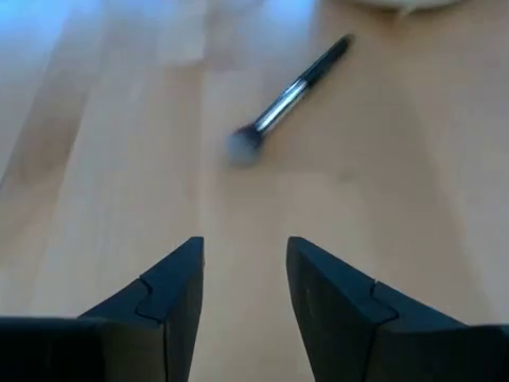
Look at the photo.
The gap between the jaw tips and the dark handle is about 19 centimetres.
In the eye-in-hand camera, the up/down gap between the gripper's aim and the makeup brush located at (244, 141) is 1 centimetre up.
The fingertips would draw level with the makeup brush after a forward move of 13 centimetres.
